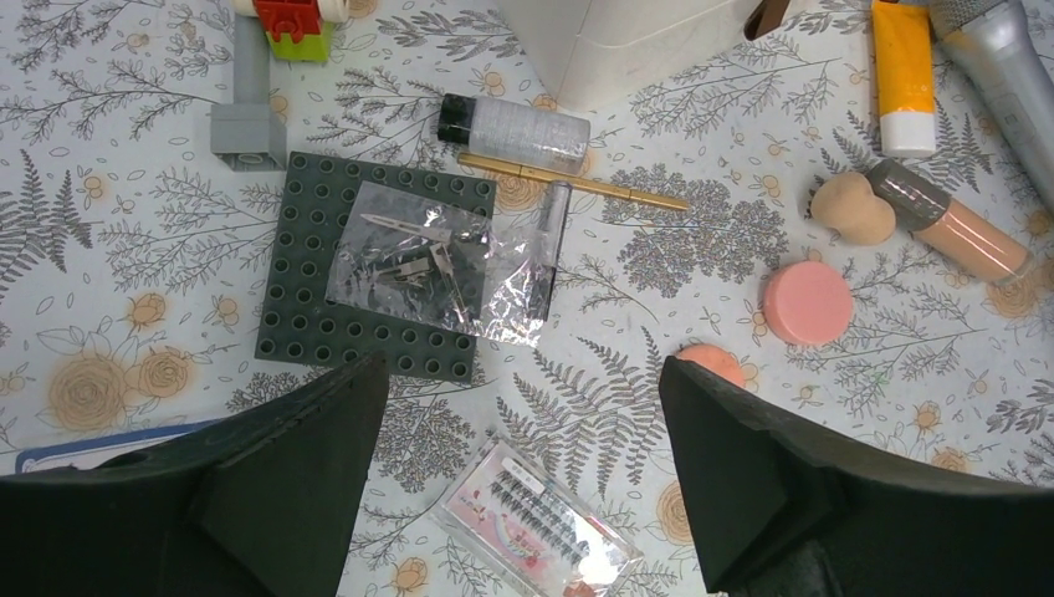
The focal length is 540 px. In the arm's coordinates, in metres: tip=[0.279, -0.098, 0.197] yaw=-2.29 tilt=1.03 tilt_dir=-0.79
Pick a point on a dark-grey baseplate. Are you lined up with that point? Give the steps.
Dark-grey baseplate: at (316, 332)
Going straight down, the gripper lands at: (487, 378)
Gap right in the picture ≈ -0.101 m
Gap up in the picture ≈ 0.026 m
Picture right, in the arm's axes = (cos(yaw), sin(yaw)) = (cos(-2.29), sin(-2.29)) = (-0.659, -0.752)
Picture up, in the arm's axes = (-sin(yaw), cos(yaw)) = (0.752, -0.659)
Move = gap right × picture right + gap up × picture up = -0.101 × (-0.659, -0.752) + 0.026 × (0.752, -0.659) = (0.086, 0.059) m
Target = tip + move = (0.279, -0.098) + (0.086, 0.059) = (0.365, -0.039) m
Distance to move = √(0.086² + 0.059²) = 0.104 m
Lined up (within 0.02 m)? 0.104 ≥ 0.02, so no
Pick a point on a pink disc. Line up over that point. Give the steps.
Pink disc: at (807, 307)
Going straight down, the gripper lands at: (487, 378)
Gap right in the picture ≈ 0.206 m
Gap up in the picture ≈ 0.046 m
Picture right, in the arm's axes = (cos(yaw), sin(yaw)) = (cos(-2.29), sin(-2.29)) = (-0.659, -0.752)
Picture up, in the arm's axes = (-sin(yaw), cos(yaw)) = (0.752, -0.659)
Move = gap right × picture right + gap up × picture up = 0.206 × (-0.659, -0.752) + 0.046 × (0.752, -0.659) = (-0.101, -0.185) m
Target = tip + move = (0.279, -0.098) + (-0.101, -0.185) = (0.178, -0.283) m
Distance to move = √((-0.101)² + (-0.185)²) = 0.211 m
Lined up before the move (within 0.02 m)? 0.211 ≥ 0.02, so no
